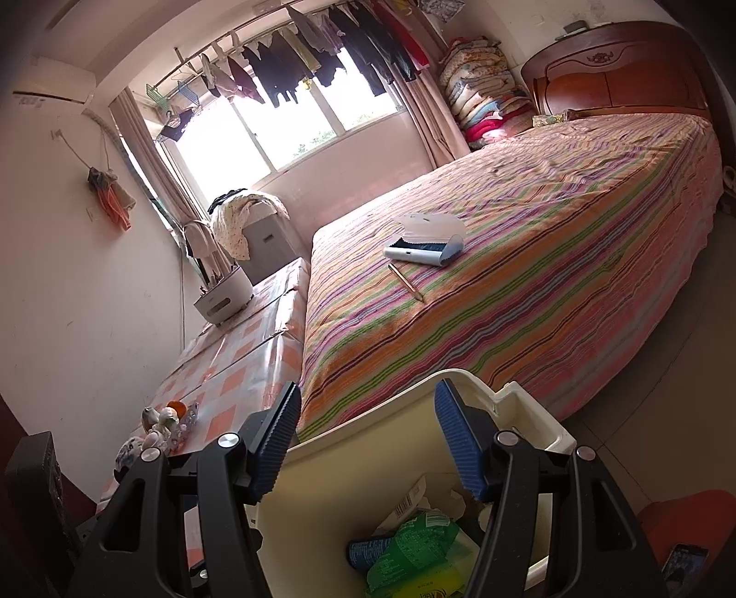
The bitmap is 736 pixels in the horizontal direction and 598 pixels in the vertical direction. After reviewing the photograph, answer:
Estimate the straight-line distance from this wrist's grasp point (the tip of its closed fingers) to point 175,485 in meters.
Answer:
0.093

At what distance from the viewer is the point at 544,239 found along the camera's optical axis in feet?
1.031

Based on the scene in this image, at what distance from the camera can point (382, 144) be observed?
2441 millimetres

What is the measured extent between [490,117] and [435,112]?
2.019 ft

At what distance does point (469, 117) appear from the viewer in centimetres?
200.5

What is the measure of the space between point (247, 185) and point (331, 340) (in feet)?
8.709

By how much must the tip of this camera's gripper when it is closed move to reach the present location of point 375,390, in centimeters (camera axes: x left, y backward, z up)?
(-0.7, -18.7, -5.2)

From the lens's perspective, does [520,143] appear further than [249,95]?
No

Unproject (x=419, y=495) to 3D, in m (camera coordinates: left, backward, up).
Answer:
(-0.052, -0.237, -0.181)

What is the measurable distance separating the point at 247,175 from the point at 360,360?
273.2 centimetres

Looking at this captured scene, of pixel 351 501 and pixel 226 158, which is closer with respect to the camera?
pixel 351 501

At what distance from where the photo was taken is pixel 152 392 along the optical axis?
837 millimetres

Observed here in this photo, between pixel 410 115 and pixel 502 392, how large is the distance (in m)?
2.909

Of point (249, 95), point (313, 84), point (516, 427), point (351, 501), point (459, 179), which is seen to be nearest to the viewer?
point (516, 427)

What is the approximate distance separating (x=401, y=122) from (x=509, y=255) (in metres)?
2.756

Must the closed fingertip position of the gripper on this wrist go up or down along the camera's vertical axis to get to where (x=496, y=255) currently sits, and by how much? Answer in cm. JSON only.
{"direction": "up", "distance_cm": 10.9}

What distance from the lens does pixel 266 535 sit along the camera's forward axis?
0.166 m

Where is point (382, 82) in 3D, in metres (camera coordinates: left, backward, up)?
(-0.128, -1.878, 2.038)

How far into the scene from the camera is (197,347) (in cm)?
81.1

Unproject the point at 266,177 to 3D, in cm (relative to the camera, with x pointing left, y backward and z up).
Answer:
(97.5, -237.6, 130.3)

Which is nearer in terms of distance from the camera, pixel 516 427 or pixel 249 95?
pixel 516 427

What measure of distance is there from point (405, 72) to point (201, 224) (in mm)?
2076

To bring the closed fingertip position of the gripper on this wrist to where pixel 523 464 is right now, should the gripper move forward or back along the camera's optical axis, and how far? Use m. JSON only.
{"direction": "back", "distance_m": 0.070}

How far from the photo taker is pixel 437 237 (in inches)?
15.20

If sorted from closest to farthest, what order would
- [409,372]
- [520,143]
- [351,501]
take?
[351,501], [409,372], [520,143]

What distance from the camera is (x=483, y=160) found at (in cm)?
102.4

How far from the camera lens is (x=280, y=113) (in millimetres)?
2191
